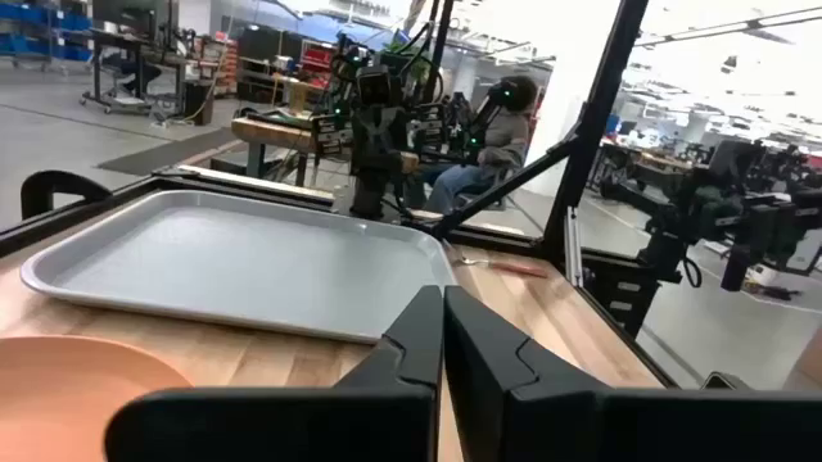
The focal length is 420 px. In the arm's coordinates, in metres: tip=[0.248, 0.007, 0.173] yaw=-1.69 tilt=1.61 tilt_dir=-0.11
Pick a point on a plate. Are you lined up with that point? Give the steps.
Plate: at (72, 377)
Going straight down, the gripper lands: below the picture
Error right in the picture ~ -0.217 m
Error up in the picture ~ 0.143 m
Picture right, in the arm's axes = (cos(yaw), sin(yaw)) = (cos(-1.69), sin(-1.69)) = (-0.119, -0.993)
Picture up, in the arm's axes = (-sin(yaw), cos(yaw)) = (0.993, -0.119)
Move = error right * picture right + error up * picture up = -0.217 * (-0.119, -0.993) + 0.143 * (0.993, -0.119) = (0.168, 0.198) m
New position = tip + move = (0.248, 0.007) + (0.168, 0.198) = (0.416, 0.205) m
Length of the move = sqrt(0.168**2 + 0.198**2) = 0.260 m
Lined up (within 0.02 m)? 0.260 >= 0.02, so no
